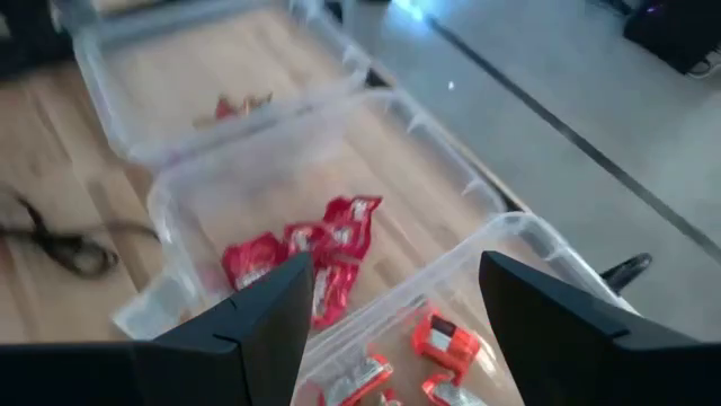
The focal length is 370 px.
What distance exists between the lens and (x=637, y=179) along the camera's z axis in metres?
1.705

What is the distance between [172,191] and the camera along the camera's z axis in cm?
29.7

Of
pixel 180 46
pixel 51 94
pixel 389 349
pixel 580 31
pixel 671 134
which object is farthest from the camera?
pixel 580 31

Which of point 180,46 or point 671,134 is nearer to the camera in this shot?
point 180,46

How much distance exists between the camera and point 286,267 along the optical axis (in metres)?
0.091

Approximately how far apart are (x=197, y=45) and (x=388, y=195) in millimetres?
404

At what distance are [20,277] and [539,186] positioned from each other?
167.6cm

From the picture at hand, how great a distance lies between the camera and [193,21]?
0.613 metres

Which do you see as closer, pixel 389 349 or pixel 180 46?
pixel 389 349

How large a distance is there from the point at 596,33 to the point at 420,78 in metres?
1.311

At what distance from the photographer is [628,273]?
42.2 centimetres

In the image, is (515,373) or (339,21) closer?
(515,373)

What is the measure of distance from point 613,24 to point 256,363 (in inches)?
120.26

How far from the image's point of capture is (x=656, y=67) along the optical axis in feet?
7.147

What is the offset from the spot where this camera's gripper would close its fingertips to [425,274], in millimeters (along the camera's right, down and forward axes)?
(32, 34, 162)

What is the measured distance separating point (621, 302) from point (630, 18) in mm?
2751

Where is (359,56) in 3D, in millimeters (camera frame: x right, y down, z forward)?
(-8, -159, 396)

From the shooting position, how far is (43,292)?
0.375 meters

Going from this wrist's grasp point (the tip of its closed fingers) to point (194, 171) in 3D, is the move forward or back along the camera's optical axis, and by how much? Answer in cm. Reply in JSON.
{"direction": "forward", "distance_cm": 19.6}

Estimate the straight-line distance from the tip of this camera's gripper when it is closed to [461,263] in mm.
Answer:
186

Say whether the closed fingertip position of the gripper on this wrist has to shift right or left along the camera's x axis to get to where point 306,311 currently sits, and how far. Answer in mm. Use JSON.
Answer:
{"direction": "left", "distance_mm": 26}

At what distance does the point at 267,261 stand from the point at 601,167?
180.7 centimetres

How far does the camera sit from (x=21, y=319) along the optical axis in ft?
1.180

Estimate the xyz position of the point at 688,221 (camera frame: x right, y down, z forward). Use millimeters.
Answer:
(1433, 78, 1618)

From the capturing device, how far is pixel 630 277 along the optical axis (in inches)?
16.38

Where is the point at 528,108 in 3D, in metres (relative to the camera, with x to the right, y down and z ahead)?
(0.823, -0.486, 1.863)

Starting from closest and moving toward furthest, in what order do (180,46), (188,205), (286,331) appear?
(286,331), (188,205), (180,46)
